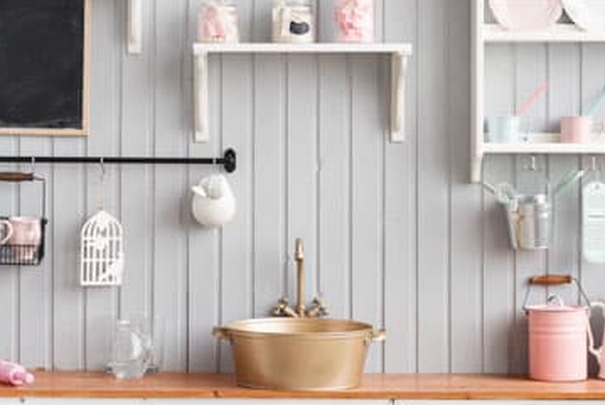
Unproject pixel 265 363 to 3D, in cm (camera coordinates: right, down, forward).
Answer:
(-9, 40, 394)

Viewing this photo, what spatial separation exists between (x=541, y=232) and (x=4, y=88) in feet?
4.86

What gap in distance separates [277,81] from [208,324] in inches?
26.8

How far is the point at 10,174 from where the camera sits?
13.9 ft

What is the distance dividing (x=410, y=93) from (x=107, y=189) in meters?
0.86

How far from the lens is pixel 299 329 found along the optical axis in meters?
4.18

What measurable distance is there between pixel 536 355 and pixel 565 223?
1.29 feet

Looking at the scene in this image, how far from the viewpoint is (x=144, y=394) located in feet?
12.8

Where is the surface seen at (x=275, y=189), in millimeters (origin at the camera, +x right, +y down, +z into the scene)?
(-73, -34, 4290)

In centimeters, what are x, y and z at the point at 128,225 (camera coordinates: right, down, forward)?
(-47, 6, 428)

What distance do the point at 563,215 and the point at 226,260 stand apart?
0.92 metres

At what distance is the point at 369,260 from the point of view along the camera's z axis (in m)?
4.29

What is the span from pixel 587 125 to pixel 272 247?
2.92 ft

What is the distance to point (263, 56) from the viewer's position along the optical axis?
14.1 feet

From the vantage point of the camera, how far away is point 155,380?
408 centimetres

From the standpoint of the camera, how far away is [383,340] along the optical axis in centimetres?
425

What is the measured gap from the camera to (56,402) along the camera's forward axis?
12.8ft

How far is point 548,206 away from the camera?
4206 mm
